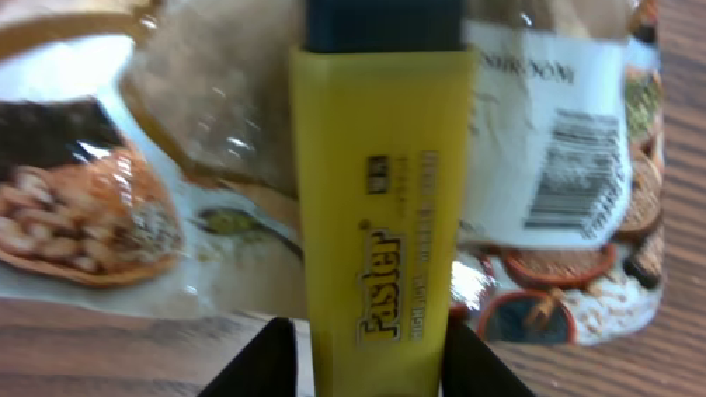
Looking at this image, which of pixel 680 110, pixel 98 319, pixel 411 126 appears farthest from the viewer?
pixel 98 319

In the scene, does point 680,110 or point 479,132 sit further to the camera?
point 680,110

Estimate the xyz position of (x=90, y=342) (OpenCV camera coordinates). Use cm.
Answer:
(-7.2, 3.9, 12.9)

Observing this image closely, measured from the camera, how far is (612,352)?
0.111 meters

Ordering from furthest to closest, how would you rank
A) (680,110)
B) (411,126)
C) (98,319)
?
(98,319) > (680,110) > (411,126)

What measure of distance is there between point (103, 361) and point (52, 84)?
0.083 meters

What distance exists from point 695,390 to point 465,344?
7.5 cm

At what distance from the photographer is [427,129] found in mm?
60

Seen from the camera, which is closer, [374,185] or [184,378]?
[374,185]

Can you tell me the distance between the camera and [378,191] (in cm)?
6.3

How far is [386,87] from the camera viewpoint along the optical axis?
2.27 inches

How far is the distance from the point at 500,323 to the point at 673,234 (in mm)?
49

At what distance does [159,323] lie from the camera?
0.125 metres

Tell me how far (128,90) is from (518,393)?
8.1 centimetres

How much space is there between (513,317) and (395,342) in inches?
1.27

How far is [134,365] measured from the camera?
0.129 meters

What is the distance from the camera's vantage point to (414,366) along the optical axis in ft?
0.256

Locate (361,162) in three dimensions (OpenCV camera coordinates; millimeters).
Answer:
(1, -5, 61)

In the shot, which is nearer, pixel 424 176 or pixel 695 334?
pixel 424 176

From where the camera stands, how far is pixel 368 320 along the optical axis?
0.072 m

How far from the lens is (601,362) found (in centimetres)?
11.2

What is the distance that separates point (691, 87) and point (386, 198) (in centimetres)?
8.2

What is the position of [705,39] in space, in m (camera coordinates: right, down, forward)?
(0.078, -0.035, 0.094)
